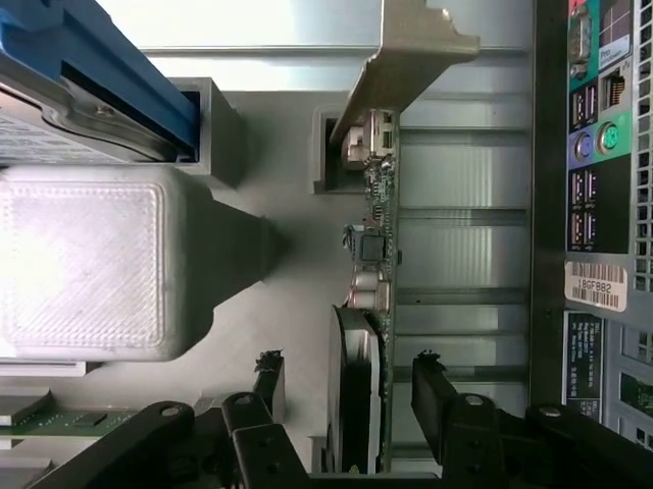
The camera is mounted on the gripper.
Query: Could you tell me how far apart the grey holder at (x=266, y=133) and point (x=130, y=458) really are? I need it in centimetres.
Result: About 15.2 centimetres.
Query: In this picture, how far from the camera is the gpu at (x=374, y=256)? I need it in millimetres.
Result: Around 123 millimetres.
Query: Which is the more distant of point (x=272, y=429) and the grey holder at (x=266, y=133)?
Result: The grey holder at (x=266, y=133) is deeper.
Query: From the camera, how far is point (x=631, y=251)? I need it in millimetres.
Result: I'd estimate 144 millimetres.
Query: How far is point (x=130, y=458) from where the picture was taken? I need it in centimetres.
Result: 7.9 centimetres.
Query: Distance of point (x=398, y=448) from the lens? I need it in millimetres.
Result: Its depth is about 204 millimetres.
